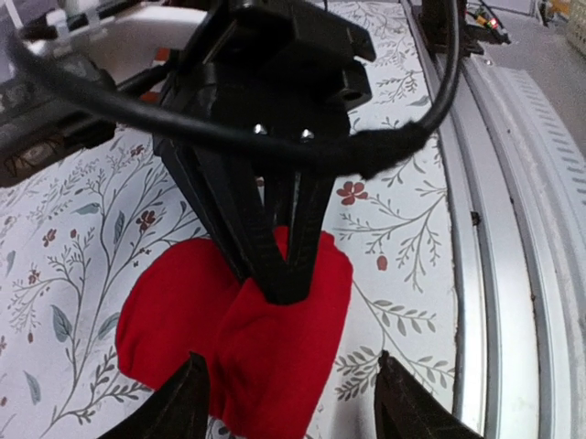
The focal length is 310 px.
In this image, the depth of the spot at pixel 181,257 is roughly 158 millimetres.
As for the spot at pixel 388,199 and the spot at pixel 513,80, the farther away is the spot at pixel 513,80.
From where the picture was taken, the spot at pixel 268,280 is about 108 millimetres away.
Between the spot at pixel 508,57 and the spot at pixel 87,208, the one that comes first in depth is the spot at pixel 87,208.
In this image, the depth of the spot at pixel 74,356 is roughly 133 millimetres.
